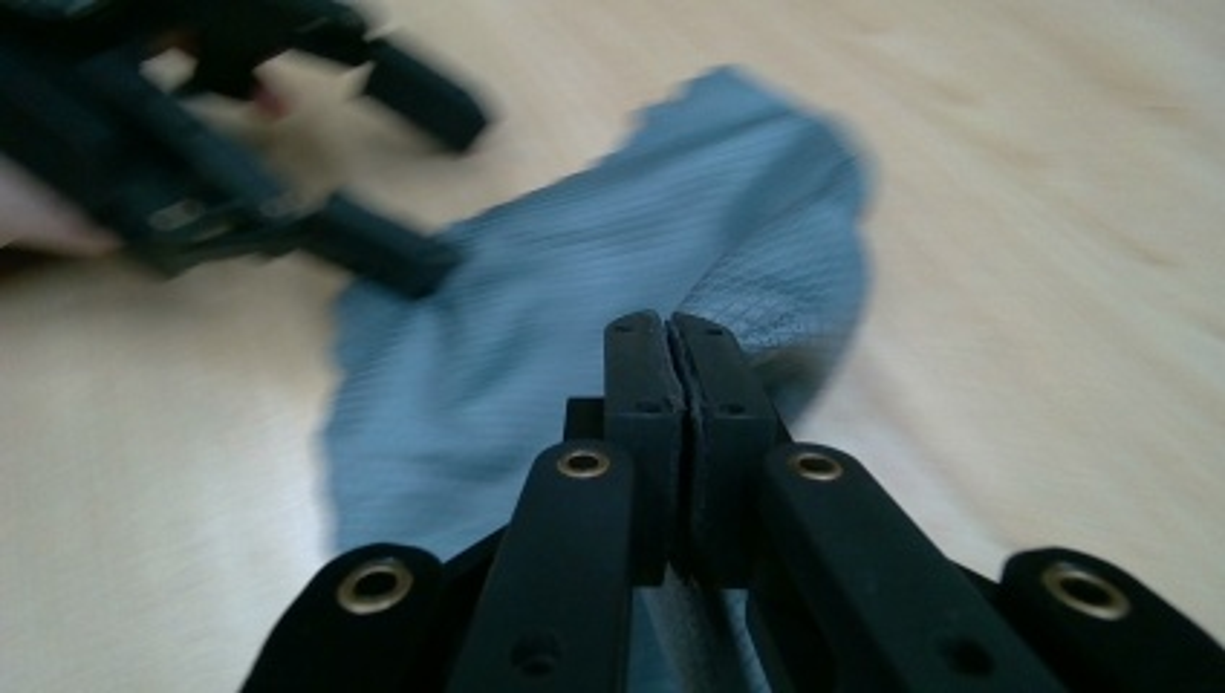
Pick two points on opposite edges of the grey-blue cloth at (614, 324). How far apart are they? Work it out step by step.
True size ≈ 18.5 cm
Edge pixels: (331, 496), (863, 175)
Size in pixels = √((863 − 331)² + (496 − 175)²) = 621 px
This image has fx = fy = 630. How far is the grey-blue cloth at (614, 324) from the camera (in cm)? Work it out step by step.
Distance = focal length × true size ÷ size in pixels = 630 × 18.5 ÷ 621 = 18.8 cm
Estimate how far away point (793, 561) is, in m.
0.065
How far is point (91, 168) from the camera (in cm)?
12.4
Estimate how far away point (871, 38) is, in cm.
24.9
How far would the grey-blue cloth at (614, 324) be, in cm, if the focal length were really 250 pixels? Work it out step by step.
Distance = focal length × true size ÷ size in pixels = 250 × 18.5 ÷ 621 = 7.4 cm
